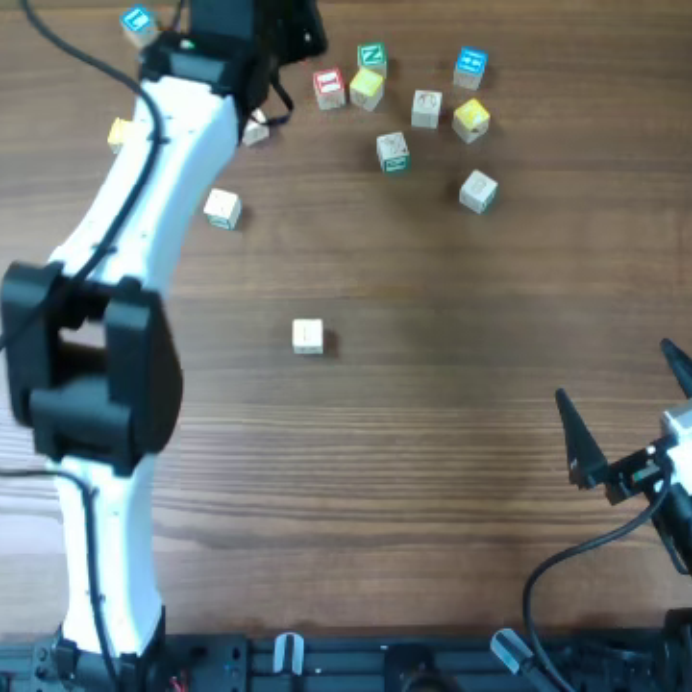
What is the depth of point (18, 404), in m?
0.549
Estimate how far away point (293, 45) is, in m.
0.785
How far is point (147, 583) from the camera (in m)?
0.682
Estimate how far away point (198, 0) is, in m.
0.659
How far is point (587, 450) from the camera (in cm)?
68.4
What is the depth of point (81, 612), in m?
0.656
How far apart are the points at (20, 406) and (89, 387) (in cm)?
4.7
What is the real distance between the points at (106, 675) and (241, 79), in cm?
46.3
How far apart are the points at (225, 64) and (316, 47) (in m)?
0.181
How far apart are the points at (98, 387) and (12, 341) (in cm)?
5.7
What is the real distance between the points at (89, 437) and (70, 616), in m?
0.188
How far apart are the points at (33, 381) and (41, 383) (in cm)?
0.5
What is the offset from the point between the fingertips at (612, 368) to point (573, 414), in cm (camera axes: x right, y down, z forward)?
-3.8, 3.6, -2.4
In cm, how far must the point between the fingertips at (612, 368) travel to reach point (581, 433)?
7.1
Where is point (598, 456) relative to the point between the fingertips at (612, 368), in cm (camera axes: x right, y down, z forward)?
-2.5, 6.7, -5.1
